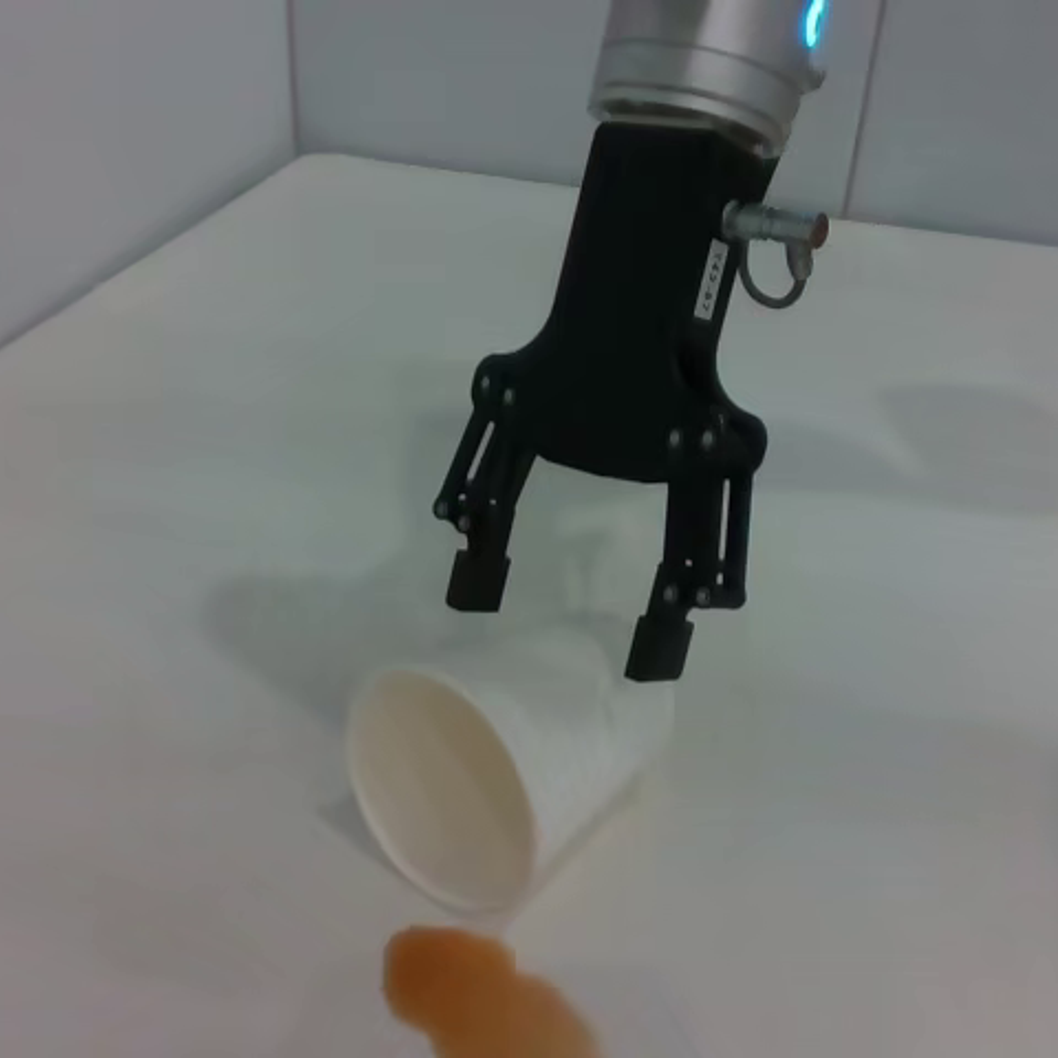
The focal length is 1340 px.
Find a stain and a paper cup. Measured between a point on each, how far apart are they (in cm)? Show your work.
Stain: at (455, 986), depth: about 36.2 cm
Paper cup: at (459, 794), depth: about 39.1 cm
Difference in the image plane: about 4.5 cm
Depth difference = 39.1 - 36.2 = 2.9 cm
Total distance = sqrt(difference in the image plane^2 + depth difference^2) = sqrt(4.5^2 + 2.9^2) = 5.4 cm
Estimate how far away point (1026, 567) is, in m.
0.552
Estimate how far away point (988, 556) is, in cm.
55.8
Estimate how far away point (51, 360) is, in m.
0.674
